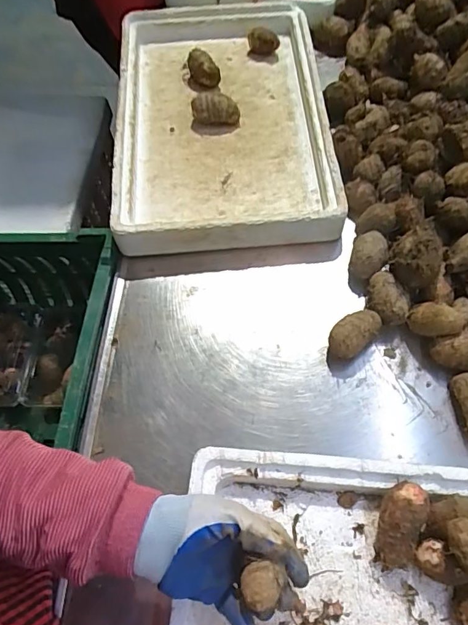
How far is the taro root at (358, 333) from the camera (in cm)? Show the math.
Opposite edges: (327, 358), (376, 313)
Physical size: about 7.7 cm
Apparent size = sqrt((376 - 327)^2 + (358 - 313)^2) = 67 px
Focal length: about 470 px
Distance = focal length * physical size / apparent size = 470 * 7.7 / 67 = 54.0 cm
